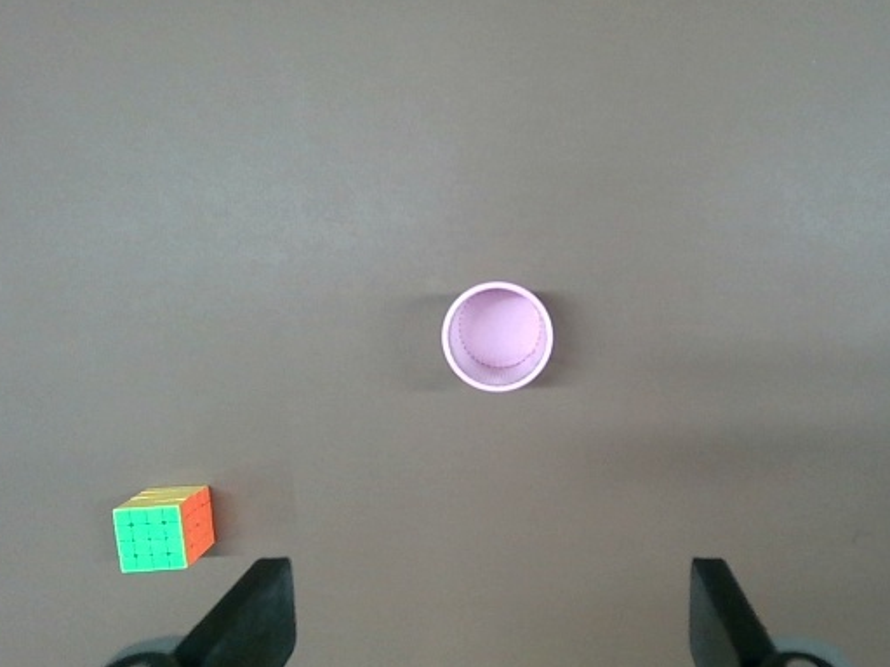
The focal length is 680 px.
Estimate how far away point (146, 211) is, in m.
0.619
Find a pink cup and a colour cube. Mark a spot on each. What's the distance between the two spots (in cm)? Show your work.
Pink cup: pixel (498, 330), depth: about 63.8 cm
Colour cube: pixel (166, 527), depth: about 59.3 cm
Gap in the image plane: about 34.1 cm
Depth gap = 63.8 - 59.3 = 4.5 cm
Distance = sqrt(gap in the image plane^2 + depth gap^2) = sqrt(34.1^2 + 4.5^2) = 34.4 cm
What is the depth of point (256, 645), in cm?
13.2
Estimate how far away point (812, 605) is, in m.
0.687
